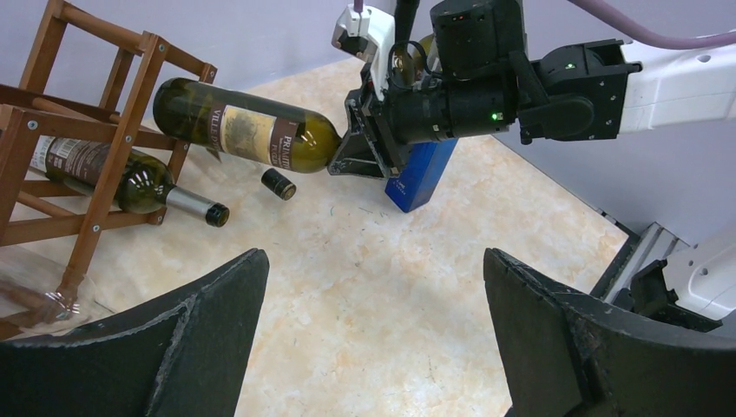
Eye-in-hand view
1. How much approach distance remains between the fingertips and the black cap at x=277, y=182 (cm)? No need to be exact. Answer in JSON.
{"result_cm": 30}
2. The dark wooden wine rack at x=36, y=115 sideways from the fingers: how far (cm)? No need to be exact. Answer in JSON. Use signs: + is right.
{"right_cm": -28}
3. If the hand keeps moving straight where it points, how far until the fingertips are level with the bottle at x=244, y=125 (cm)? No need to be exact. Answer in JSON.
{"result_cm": 26}
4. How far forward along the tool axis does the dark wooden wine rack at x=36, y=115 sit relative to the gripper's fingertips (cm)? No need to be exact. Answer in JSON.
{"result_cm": 18}
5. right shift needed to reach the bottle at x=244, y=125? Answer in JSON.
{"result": false}
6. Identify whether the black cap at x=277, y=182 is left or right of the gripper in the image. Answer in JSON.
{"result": "left"}
